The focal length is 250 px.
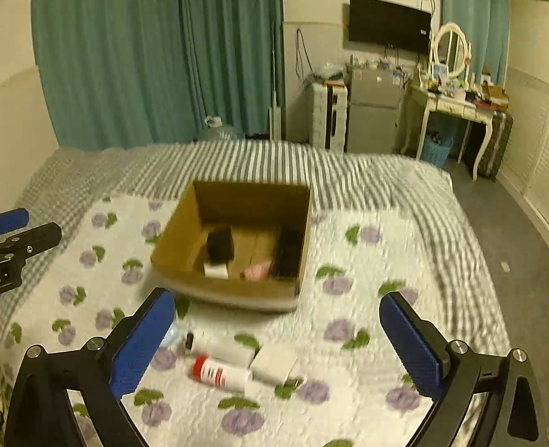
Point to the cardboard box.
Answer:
(237,247)

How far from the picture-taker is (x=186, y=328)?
13.91 inches

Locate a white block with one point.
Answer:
[216, 270]

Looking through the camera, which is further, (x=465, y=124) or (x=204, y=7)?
(x=465, y=124)

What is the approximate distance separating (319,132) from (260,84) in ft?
2.534

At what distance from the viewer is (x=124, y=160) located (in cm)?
70.7

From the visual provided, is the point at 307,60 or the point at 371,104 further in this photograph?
the point at 307,60

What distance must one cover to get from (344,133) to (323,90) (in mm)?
390

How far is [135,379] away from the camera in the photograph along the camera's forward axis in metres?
0.066

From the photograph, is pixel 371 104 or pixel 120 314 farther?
pixel 371 104

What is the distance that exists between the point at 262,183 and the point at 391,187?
323 mm

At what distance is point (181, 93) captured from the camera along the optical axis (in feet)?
6.491

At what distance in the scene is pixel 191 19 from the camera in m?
1.655

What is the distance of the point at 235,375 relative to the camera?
0.279m

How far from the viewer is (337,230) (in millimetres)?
474

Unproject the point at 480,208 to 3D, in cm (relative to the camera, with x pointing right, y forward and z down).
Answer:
(159.8, 148.9, -10.4)

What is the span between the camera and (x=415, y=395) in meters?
0.235

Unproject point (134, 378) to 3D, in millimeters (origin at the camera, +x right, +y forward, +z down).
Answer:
(-48, 66, 54)

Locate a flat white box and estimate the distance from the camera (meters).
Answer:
(274, 364), 0.295 meters

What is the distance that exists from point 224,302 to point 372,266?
0.837 ft
